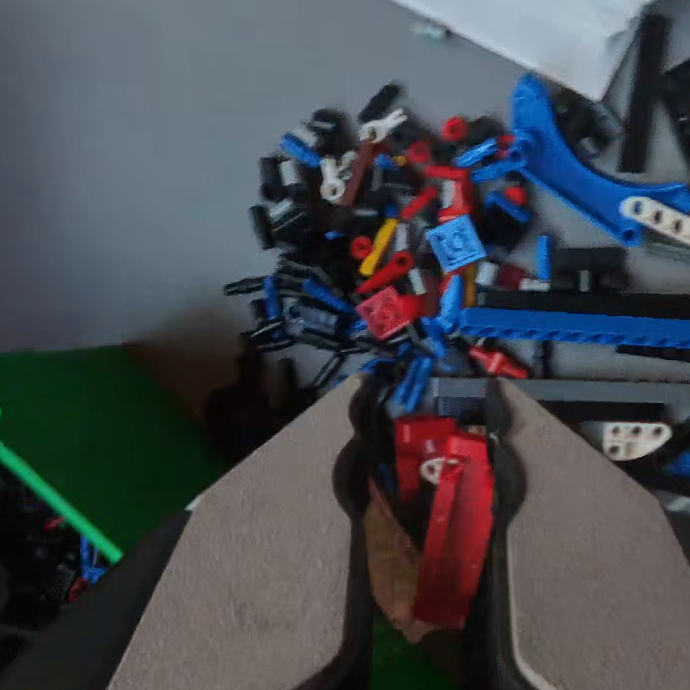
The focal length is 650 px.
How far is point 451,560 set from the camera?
0.249m

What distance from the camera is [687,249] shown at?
22.5 centimetres

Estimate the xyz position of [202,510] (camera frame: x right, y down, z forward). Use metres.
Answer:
(-0.020, 0.025, 0.096)

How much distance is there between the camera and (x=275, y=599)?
7.8 centimetres

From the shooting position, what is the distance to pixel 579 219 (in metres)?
0.237

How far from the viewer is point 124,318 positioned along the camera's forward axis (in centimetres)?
29.4

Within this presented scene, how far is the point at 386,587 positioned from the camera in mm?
273

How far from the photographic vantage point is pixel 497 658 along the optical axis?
6.9 cm

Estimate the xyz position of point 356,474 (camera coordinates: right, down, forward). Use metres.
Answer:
(0.002, 0.022, 0.105)

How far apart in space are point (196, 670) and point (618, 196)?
8.45 inches

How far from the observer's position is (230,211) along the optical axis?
274mm

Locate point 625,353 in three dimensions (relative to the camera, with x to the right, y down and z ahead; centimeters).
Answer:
(10.8, 0.5, 23.9)

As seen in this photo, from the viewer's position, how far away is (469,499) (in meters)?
0.241
